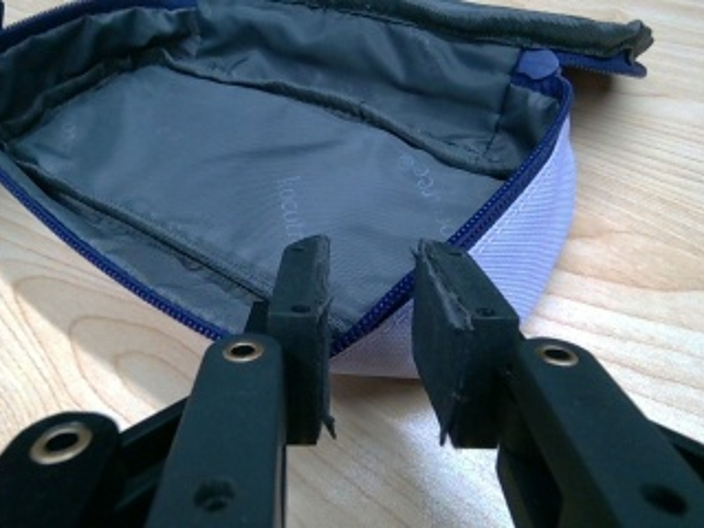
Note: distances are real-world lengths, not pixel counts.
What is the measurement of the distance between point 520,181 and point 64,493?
0.097 metres

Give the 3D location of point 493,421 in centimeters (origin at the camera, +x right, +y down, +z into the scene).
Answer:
(2.3, 2.5, 7.7)

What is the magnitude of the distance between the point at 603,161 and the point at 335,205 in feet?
0.359

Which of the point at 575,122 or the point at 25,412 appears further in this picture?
the point at 575,122

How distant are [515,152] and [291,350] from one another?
13.1 cm

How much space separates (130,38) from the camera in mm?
215

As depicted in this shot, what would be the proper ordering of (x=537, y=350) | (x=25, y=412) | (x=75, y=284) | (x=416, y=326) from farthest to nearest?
1. (x=75, y=284)
2. (x=25, y=412)
3. (x=416, y=326)
4. (x=537, y=350)

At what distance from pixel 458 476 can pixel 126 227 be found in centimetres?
13.1

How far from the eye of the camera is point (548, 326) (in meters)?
0.143

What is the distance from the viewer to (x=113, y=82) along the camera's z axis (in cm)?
21.3

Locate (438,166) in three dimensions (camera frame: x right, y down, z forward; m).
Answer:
(0.031, -0.036, 0.175)

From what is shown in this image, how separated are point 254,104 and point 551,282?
13.7cm

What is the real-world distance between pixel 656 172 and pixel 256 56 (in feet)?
0.567

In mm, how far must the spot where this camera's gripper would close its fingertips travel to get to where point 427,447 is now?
41

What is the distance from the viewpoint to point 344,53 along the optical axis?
19.6 centimetres

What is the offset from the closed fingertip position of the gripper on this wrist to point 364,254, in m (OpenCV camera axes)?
(-0.001, -0.012, 0.033)

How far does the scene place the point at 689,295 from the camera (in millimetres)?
150

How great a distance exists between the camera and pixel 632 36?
0.163 metres

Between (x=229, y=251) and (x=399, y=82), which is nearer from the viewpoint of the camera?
(x=229, y=251)

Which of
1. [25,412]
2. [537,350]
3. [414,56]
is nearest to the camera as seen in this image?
[537,350]

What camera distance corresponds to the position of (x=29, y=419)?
0.405 ft

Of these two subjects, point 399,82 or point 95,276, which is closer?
point 95,276

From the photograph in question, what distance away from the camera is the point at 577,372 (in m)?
0.066

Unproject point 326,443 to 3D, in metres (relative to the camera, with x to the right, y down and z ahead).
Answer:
(-0.007, 0.046, 0.121)

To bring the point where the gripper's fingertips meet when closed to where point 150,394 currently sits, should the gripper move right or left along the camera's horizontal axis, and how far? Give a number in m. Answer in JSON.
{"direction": "left", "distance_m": 0.060}

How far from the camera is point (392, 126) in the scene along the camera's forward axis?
0.611 ft

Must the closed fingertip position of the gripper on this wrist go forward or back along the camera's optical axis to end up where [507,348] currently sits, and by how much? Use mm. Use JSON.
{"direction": "back", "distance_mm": 40}
